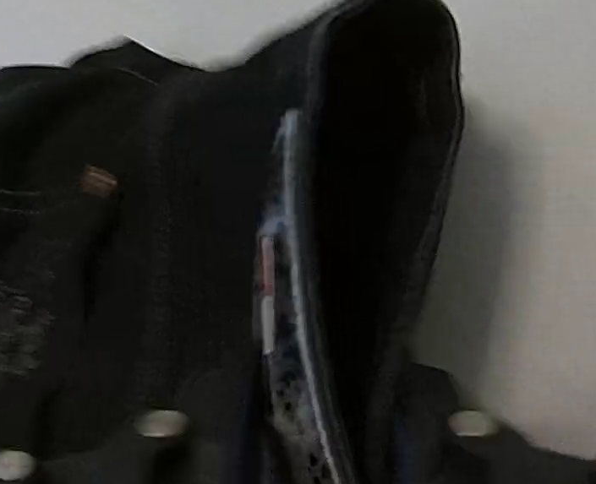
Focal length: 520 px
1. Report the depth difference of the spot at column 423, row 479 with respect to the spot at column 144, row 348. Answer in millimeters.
-79
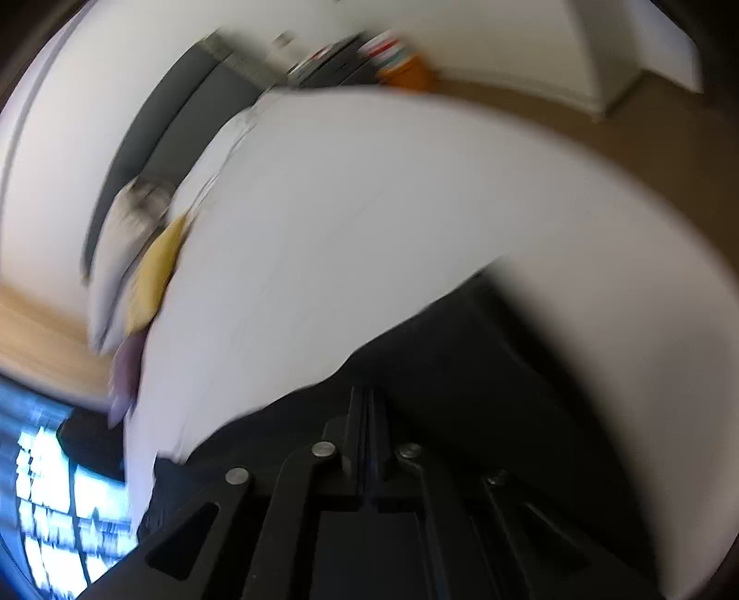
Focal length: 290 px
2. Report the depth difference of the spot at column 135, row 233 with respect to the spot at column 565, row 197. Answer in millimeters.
940
